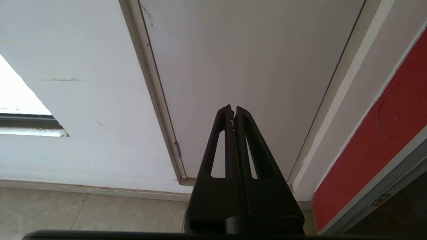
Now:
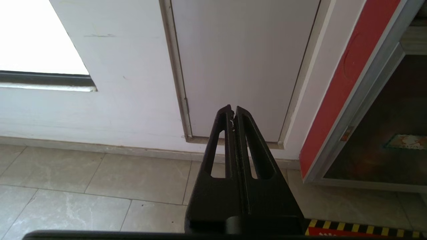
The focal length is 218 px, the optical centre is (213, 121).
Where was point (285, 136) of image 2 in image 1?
[295, 177]
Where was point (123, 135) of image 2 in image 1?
[106, 178]
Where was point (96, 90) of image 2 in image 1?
[68, 136]
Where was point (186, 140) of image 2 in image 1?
[180, 183]
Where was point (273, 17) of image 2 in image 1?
[284, 56]
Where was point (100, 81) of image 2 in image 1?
[71, 127]
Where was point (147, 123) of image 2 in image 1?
[132, 167]
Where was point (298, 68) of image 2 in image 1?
[314, 112]
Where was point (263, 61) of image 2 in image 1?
[270, 104]
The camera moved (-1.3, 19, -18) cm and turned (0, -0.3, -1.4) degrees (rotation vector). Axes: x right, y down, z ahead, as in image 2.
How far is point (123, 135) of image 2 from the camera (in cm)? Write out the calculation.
Match in image 1: (106, 178)
Lens distortion: small
Corrected for the turn = (106, 178) rotated by (0, 0.3, 1.4) degrees = (106, 175)
Parallax in y = 175 - 135 = 40 px
Pixels from centre = 175 - 121 = 54 px
Depth = (focal length * move down - pixels from centre * move ahead) / parallax = (218 * 19 - 54 * (-18)) / 40 = (4142 - (-972)) / 40 = 5114 / 40 = 127.8 cm
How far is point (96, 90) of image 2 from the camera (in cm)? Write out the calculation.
Match in image 1: (68, 136)
Lens distortion: small
Corrected for the turn = (68, 136) rotated by (0, 0.3, 1.4) degrees = (69, 132)
Parallax in y = 132 - 90 = 42 px
Pixels from centre = 132 - 121 = 11 px
Depth = (focal length * move down - pixels from centre * move ahead) / parallax = (218 * 19 - 11 * (-18)) / 42 = (4142 - (-198)) / 42 = 4340 / 42 = 103.3 cm
